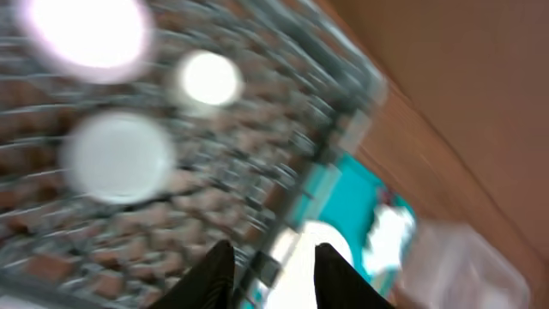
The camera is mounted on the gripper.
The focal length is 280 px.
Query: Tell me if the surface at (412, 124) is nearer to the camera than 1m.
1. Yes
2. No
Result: 1. Yes
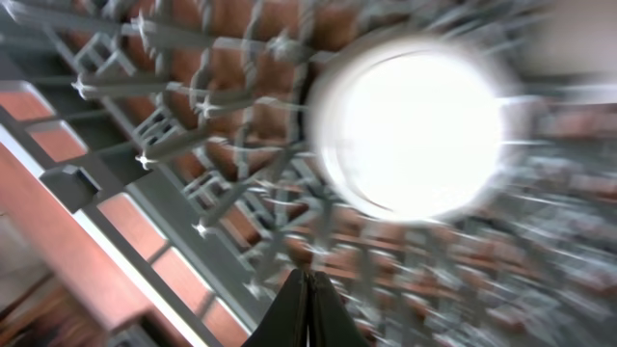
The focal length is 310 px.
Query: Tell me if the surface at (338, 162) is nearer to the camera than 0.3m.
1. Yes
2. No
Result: 1. Yes
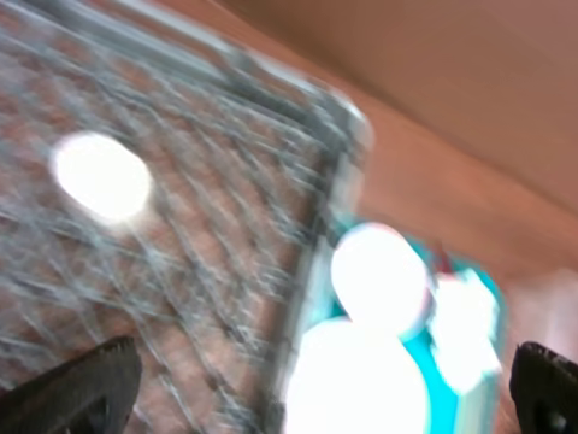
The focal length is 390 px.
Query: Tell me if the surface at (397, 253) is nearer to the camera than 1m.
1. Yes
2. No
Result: 1. Yes
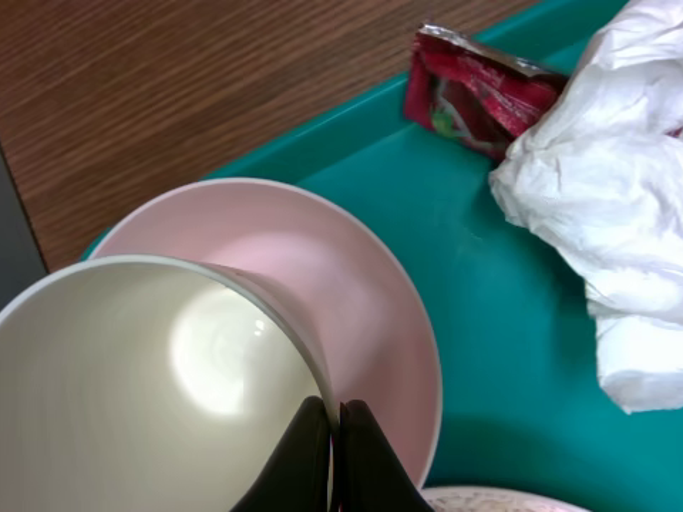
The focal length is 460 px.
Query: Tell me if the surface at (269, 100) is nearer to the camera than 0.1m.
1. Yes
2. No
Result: 2. No
